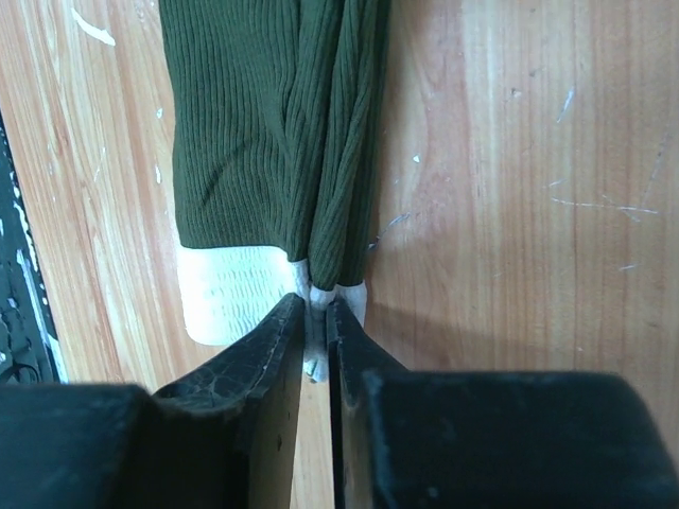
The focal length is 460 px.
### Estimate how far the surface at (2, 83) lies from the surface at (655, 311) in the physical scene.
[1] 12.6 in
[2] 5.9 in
[1]

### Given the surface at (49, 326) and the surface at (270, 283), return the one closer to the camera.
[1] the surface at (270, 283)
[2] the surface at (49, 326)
[1]

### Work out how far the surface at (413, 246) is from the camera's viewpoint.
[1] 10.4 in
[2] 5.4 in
[2]

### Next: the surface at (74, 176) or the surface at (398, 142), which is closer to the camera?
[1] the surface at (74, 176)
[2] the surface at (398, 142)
[2]

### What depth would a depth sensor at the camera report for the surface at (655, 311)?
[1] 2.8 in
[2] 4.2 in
[2]

